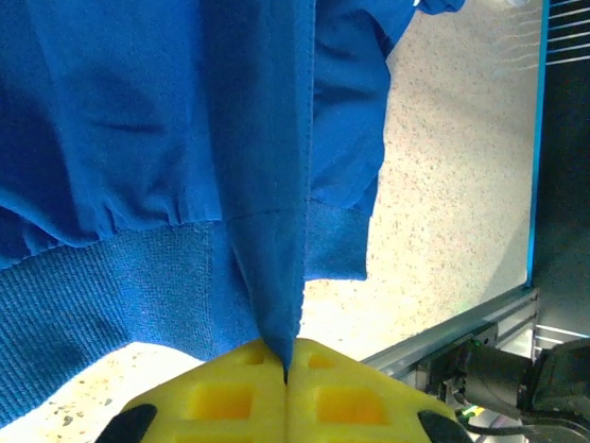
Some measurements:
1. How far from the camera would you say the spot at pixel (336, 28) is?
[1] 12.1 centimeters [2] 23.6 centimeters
2
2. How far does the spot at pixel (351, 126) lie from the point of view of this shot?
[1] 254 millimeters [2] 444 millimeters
1
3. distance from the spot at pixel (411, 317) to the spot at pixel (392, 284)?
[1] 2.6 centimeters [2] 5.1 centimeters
2
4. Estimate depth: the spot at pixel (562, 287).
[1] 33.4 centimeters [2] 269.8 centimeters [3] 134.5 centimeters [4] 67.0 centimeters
4
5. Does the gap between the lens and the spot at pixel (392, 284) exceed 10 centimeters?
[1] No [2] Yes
2
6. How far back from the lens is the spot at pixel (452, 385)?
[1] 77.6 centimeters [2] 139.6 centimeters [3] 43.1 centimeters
3
